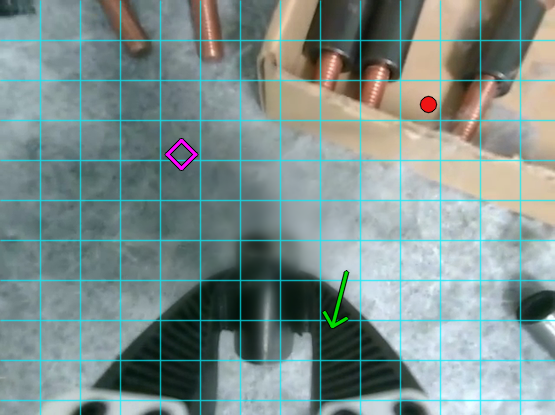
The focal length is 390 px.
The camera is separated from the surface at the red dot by 16.1 cm.
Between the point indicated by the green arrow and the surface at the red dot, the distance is 10.6 cm.
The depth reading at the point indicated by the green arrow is 10.0 cm.
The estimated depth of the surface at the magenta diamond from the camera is 15.0 cm.
